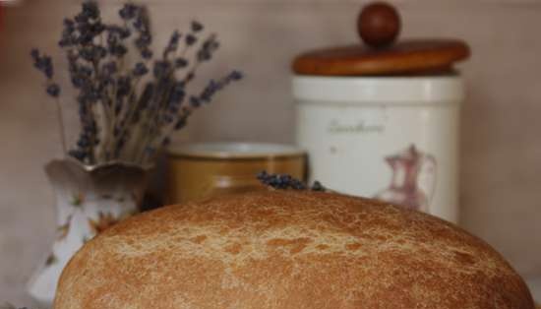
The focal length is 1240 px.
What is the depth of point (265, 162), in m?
0.879
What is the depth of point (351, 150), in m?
0.898
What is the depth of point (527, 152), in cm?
106.8
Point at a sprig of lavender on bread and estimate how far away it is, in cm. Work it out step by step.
Location: (287, 182)
Opposite edges: (257, 177), (328, 190)
Span in the image = √((328 − 257)² + (190 − 177)²) = 72 px
Physical span ≈ 4.4 cm
Depth = focal length × physical span / span in the image = 1240 × 4.4 / 72 = 75.8 cm
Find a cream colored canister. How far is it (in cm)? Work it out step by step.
Location: (384, 137)
Opposite edges: (297, 105), (456, 164)
Span in the image = √((456 − 297)² + (164 − 105)²) = 170 px
Physical span ≈ 12.2 cm
Depth = focal length × physical span / span in the image = 1240 × 12.2 / 170 = 89.0 cm
